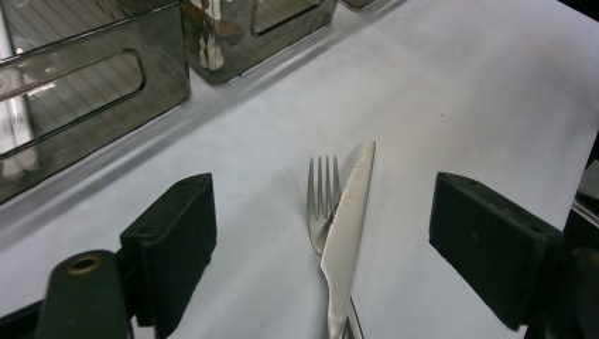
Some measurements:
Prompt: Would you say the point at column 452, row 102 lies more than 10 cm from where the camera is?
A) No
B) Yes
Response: B) Yes

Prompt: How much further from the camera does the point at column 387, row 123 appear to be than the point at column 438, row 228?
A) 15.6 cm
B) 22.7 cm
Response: A) 15.6 cm

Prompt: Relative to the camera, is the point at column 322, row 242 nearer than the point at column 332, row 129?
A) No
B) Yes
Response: B) Yes

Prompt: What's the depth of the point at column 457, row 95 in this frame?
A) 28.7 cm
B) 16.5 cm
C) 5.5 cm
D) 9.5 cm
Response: A) 28.7 cm

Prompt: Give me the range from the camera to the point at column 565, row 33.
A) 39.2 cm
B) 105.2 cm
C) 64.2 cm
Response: A) 39.2 cm

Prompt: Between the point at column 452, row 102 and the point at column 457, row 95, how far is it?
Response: 1.3 cm

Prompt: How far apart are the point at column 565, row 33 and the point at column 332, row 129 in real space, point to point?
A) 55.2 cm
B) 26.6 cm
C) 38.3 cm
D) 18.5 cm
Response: C) 38.3 cm

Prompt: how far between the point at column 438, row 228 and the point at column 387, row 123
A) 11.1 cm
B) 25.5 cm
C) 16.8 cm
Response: C) 16.8 cm

